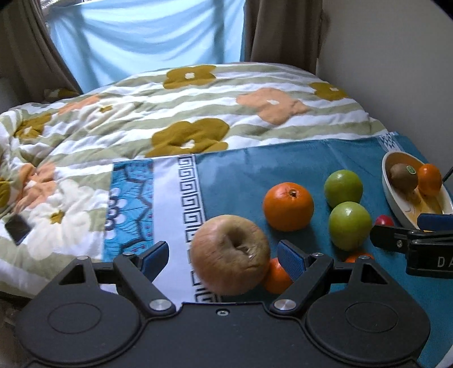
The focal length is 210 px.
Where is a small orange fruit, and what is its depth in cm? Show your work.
Location: (288, 206)
Opposite edges: (263, 213), (313, 200)
Size in pixels = √((313 - 263)² + (213 - 200)²) = 52 px
True size ≈ 5.7 cm
Depth = focal length × true size / size in pixels = 210 × 5.7 / 52 = 23.0 cm
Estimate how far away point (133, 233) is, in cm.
23.0
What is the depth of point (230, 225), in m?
0.175
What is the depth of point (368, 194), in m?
0.268
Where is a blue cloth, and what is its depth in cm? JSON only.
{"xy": [107, 41], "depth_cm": 93.5}
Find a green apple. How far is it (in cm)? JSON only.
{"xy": [350, 221], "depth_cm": 19.2}
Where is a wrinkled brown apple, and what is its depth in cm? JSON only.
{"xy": [230, 252], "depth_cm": 16.0}
